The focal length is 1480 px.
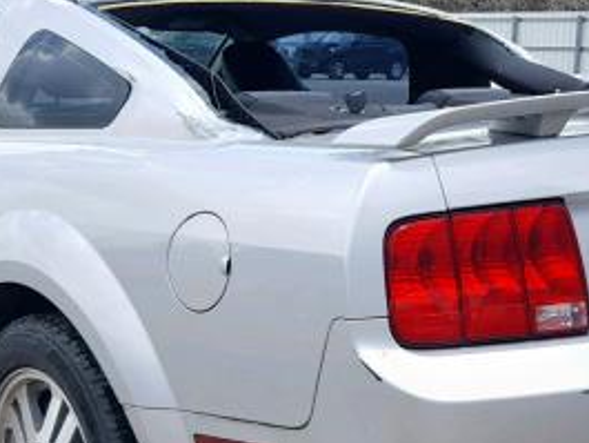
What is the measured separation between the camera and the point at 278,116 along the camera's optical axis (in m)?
3.57

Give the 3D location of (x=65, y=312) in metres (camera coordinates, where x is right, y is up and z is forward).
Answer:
(-0.51, -0.20, 3.26)

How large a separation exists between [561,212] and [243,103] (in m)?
0.95

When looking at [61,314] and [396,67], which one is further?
[396,67]

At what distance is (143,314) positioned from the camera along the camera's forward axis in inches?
121

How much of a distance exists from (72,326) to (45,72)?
752mm

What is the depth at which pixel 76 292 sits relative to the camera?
10.6ft

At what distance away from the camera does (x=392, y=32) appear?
15.0 ft

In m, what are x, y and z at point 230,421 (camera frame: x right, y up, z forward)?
(-0.13, -0.40, 2.90)

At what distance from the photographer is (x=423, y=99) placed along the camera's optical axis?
438 cm

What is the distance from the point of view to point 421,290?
8.81ft

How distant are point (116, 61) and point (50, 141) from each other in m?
0.26

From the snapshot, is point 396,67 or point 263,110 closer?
point 263,110

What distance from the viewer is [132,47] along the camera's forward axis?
3.54m

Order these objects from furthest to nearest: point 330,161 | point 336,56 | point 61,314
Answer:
point 336,56
point 61,314
point 330,161

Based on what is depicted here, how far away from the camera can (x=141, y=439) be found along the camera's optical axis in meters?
3.08

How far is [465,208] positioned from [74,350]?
102 cm

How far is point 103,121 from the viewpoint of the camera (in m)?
3.50

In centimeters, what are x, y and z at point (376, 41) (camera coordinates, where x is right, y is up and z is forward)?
(26, 56, 462)

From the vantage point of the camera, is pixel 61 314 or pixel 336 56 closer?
pixel 61 314

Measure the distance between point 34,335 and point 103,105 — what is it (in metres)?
0.57

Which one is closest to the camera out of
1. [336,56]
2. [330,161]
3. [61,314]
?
[330,161]

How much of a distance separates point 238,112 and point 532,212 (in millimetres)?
828
